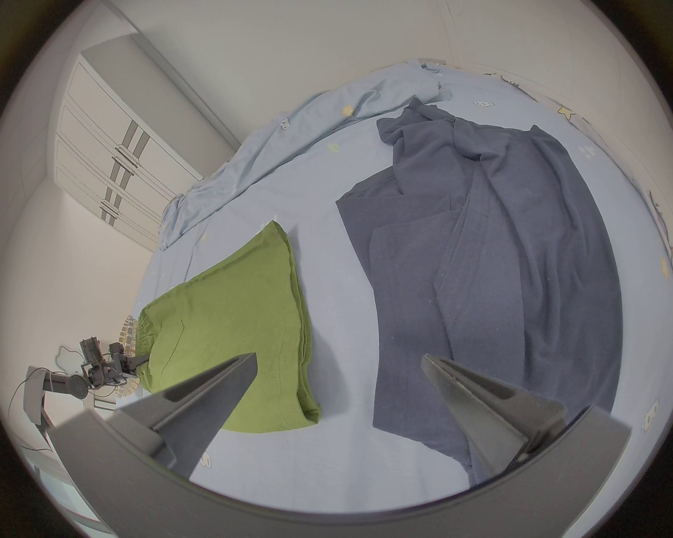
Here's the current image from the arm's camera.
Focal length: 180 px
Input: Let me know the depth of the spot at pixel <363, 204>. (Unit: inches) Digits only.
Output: 9.0
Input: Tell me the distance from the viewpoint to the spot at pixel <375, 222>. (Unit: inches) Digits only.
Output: 8.1
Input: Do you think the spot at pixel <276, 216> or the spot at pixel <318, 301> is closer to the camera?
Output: spot at pixel <318, 301>
